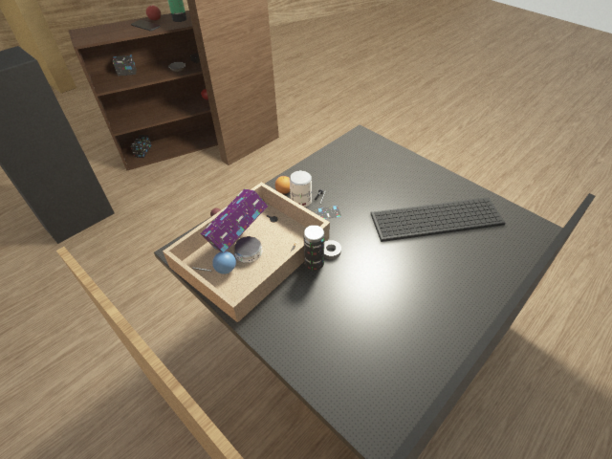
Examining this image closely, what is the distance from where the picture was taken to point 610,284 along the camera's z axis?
1.94 meters

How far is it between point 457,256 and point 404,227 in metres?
0.19

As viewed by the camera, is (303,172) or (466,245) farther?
(303,172)

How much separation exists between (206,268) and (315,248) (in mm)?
347

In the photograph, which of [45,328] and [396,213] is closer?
[396,213]

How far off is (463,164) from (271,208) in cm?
165.1

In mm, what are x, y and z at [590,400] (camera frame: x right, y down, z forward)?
(1125, 675, 1576)

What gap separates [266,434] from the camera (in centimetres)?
154.3

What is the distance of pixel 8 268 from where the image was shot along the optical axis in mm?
2122

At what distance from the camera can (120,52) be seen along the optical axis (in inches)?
93.79

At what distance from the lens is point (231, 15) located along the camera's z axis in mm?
2110

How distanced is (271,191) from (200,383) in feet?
2.80

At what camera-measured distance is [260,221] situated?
4.600 feet

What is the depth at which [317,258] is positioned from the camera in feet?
3.97

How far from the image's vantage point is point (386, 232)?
1332mm

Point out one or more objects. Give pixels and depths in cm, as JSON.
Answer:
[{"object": "keyboard", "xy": [435, 219], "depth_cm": 136.8}, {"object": "jar", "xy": [314, 248], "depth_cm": 117.4}, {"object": "box", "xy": [234, 220], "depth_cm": 122.4}, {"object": "ball", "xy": [224, 262], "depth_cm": 121.0}]

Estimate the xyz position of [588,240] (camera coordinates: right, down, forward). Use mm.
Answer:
(1516, 59, 2139)

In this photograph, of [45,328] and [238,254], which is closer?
[238,254]
